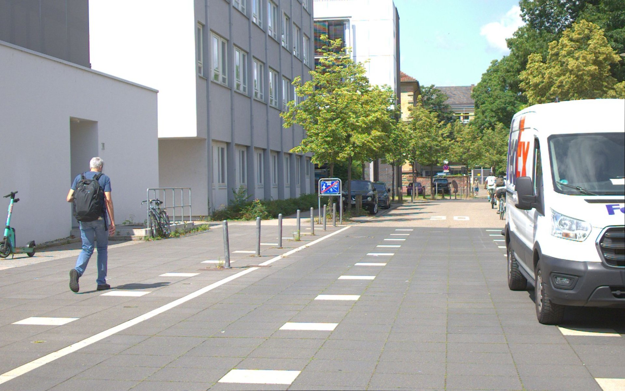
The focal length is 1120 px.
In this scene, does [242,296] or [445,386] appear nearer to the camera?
[445,386]

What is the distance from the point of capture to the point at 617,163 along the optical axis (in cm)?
1289

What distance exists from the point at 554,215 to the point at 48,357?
17.3 feet

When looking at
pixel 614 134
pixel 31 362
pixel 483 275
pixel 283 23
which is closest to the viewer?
pixel 31 362

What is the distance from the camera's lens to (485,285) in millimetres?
16100

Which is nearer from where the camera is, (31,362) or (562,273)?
(31,362)

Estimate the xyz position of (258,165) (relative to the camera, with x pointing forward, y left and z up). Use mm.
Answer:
(51684, 2398, 1183)

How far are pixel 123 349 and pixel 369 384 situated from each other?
255 cm

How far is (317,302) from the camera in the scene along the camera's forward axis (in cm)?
1372

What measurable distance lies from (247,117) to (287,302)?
35.1 m

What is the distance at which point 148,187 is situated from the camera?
33984 mm

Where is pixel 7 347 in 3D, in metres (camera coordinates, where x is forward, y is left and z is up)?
(9.96, 2.70, -1.38)

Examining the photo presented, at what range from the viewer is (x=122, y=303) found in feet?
44.2

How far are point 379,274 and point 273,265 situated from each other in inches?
103

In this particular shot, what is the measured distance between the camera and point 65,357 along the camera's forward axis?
932cm

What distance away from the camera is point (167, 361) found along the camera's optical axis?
9142 millimetres

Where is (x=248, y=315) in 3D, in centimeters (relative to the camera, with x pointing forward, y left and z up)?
(1236, 69, -136)

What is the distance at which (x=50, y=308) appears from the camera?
12897 mm

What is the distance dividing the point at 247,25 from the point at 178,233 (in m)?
21.5

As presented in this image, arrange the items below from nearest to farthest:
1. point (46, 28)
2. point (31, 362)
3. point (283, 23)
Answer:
point (31, 362), point (46, 28), point (283, 23)

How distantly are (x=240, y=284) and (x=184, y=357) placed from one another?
21.4ft

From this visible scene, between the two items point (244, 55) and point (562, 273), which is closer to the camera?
point (562, 273)

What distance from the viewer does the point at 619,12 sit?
2296 inches
